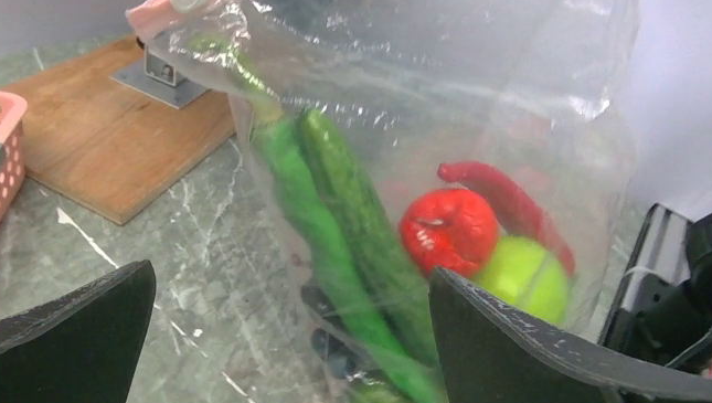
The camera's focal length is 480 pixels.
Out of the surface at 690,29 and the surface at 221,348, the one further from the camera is the surface at 690,29.
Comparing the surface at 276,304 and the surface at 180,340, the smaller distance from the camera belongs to the surface at 180,340.
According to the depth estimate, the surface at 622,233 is 25.2 in from the camera.
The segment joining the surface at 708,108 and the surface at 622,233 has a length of 7.5 in.
